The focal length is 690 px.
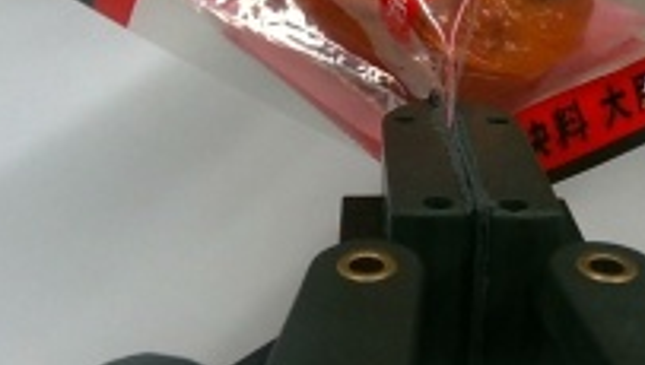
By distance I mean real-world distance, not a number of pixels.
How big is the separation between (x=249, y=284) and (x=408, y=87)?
0.404 ft

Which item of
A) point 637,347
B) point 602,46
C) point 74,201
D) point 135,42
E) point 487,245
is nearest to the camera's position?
point 637,347

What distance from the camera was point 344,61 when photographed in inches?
5.25

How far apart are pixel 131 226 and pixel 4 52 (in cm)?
12.2

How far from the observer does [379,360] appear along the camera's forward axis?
6.2 cm

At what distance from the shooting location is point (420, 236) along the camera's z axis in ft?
0.28

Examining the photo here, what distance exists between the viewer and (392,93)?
13.2 cm

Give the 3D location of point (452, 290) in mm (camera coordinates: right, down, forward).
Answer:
(17, 14, 86)

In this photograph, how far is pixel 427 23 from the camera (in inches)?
4.91

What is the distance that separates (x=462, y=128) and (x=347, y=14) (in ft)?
0.13

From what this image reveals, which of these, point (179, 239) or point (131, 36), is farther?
point (131, 36)

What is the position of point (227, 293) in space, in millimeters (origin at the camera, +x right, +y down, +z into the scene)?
(-31, 37, 232)

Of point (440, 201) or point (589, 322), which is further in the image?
point (440, 201)

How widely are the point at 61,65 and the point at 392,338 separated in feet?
0.92

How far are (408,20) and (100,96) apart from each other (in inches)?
7.93

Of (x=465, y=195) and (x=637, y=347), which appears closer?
(x=637, y=347)

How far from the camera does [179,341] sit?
222mm

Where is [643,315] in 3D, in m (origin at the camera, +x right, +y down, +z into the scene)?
(0.032, 0.013, 0.065)

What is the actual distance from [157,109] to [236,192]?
0.06 meters

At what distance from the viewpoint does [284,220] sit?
251 millimetres

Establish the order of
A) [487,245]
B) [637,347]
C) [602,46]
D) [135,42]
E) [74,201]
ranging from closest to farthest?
[637,347]
[487,245]
[602,46]
[74,201]
[135,42]

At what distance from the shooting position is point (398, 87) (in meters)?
0.13

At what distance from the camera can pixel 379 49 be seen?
5.15 inches
